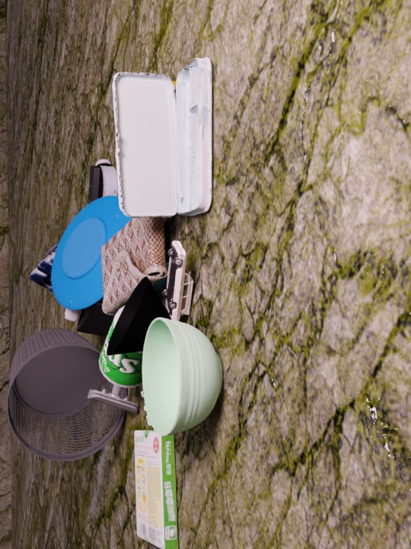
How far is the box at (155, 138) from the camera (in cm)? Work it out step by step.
Opposite edges: (194, 59), (198, 214)
Physical span ≈ 21.0 cm
Span in pixels = √((198 - 194)² + (214 - 59)²) = 155 px
Focal length ≈ 700 px
Depth = focal length · physical span / span in pixels = 700 · 21.0 / 155 = 94.8 cm
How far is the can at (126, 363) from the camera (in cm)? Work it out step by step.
Opposite edges: (122, 306), (120, 387)
Physical span ≈ 12.7 cm
Span in pixels = √((122 - 120)² + (387 - 306)²) = 81 px
Depth = focal length · physical span / span in pixels = 700 · 12.7 / 81 = 109.8 cm
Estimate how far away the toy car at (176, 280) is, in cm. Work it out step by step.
Opposite edges: (180, 242), (171, 319)
Physical span ≈ 10.7 cm
Span in pixels = √((180 - 171)² + (319 - 242)²) = 78 px
Depth = focal length · physical span / span in pixels = 700 · 10.7 / 78 = 96.0 cm
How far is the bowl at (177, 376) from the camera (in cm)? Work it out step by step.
Opposite edges: (166, 318), (166, 435)
Physical span ≈ 15.0 cm
Span in pixels = 435 - 318 = 117 px
Depth = focal length · physical span / span in pixels = 700 · 15.0 / 117 = 89.7 cm
